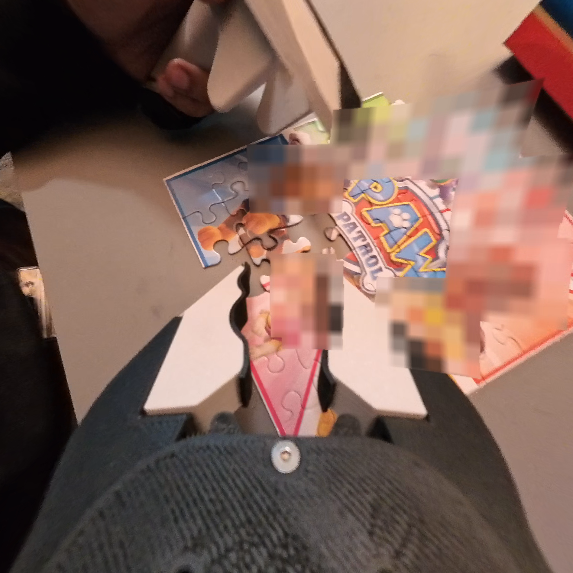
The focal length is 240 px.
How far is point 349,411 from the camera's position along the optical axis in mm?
69

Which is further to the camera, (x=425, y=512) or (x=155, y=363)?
(x=155, y=363)

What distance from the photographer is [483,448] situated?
5.4cm

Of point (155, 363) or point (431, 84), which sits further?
point (431, 84)

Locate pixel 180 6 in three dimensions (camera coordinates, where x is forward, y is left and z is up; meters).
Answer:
(0.141, 0.061, 0.160)

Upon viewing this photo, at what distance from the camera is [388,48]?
224mm

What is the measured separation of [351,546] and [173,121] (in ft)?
0.801

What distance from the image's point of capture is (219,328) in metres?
0.087

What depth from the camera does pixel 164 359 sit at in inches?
2.95

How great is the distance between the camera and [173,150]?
0.635ft

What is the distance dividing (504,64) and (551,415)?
0.960 feet

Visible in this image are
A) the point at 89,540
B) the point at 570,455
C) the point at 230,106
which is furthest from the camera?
the point at 570,455

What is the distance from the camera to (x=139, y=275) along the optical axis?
6.63 inches

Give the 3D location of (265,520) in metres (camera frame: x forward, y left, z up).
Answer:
(0.041, 0.004, -0.040)

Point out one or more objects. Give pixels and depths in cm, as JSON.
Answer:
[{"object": "jigsaw puzzle", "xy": [396, 230], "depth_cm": 18.1}, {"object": "box", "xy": [549, 60], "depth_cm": 19.1}]

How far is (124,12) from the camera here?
0.450 feet

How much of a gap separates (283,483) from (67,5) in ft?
0.830

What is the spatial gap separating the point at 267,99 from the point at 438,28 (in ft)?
0.699
